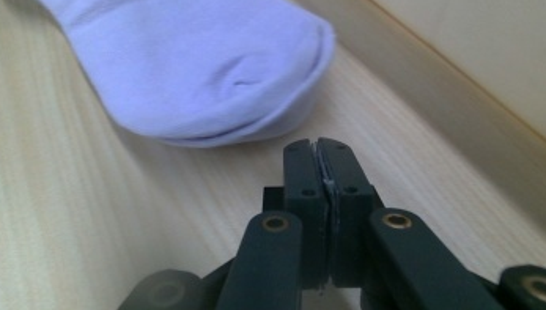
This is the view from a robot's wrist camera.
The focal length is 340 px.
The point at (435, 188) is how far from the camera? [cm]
11.1 cm.
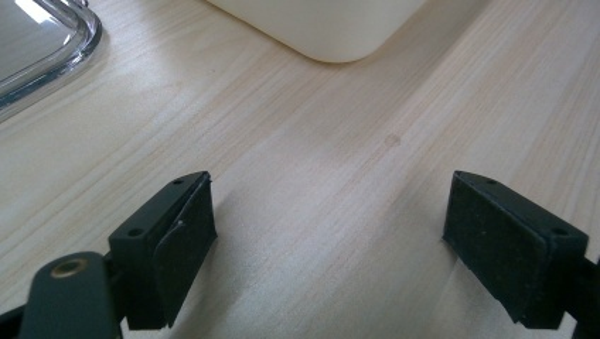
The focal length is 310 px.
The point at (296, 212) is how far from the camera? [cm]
10.8 cm.
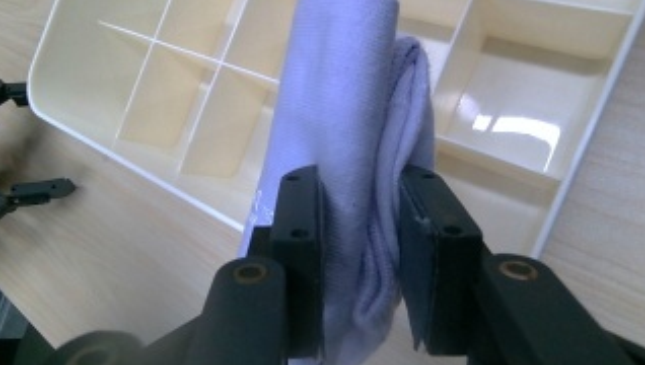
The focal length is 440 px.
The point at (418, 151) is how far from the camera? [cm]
11.0 cm.
